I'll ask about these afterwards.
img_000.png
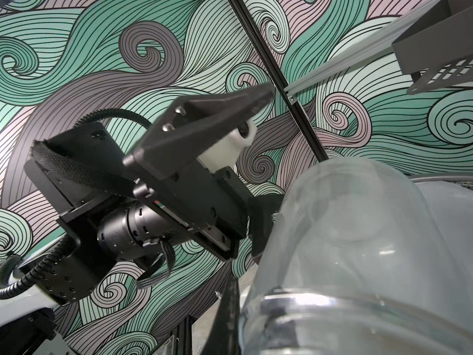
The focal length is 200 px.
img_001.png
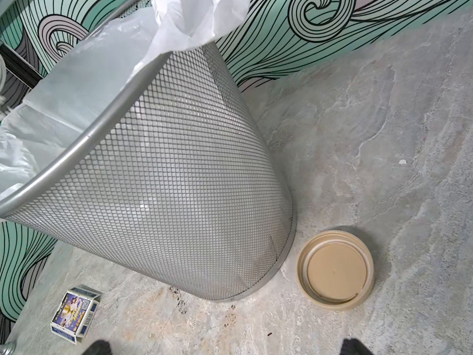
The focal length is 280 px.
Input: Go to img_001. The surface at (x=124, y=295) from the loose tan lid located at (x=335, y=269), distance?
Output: 35 centimetres
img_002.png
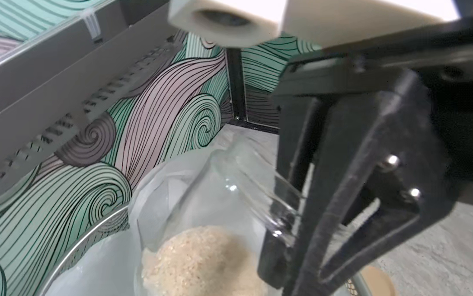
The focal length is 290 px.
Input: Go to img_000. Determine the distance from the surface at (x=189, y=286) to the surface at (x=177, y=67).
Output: 70 centimetres
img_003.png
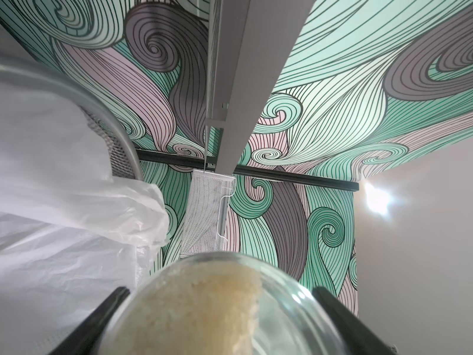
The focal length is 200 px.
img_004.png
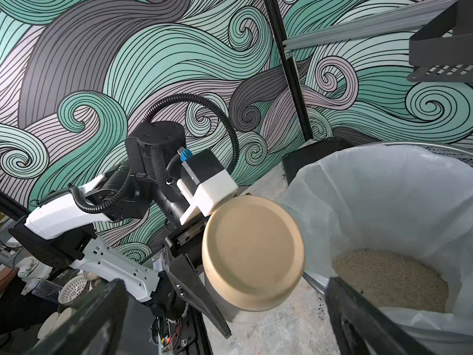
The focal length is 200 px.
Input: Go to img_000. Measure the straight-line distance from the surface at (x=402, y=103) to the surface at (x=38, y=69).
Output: 88 centimetres
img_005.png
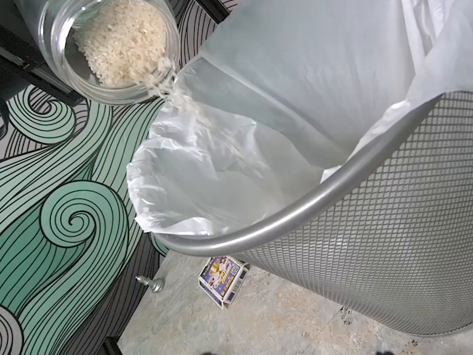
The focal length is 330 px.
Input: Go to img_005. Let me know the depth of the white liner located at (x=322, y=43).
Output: 33 centimetres
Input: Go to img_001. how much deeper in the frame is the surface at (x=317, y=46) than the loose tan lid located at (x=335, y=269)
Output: 24 centimetres
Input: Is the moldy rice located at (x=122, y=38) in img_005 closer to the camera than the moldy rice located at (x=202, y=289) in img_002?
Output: no
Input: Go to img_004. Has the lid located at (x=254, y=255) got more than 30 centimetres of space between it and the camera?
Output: no
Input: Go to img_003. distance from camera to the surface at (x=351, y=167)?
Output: 74 centimetres
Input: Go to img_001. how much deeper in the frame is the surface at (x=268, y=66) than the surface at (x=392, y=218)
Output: 28 centimetres
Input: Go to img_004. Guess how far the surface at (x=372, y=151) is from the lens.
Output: 36 centimetres
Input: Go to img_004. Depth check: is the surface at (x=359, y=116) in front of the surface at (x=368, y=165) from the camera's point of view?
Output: no
